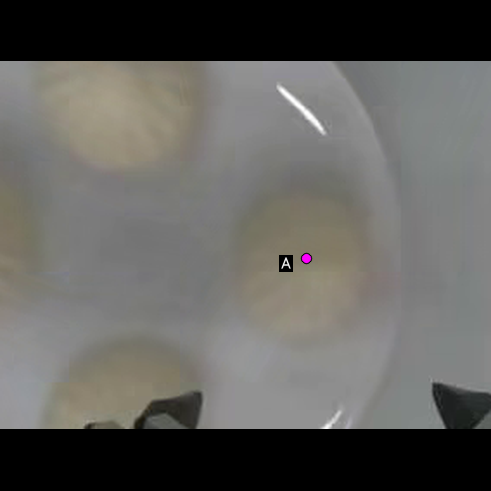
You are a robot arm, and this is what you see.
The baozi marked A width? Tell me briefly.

roughly 78 millimetres

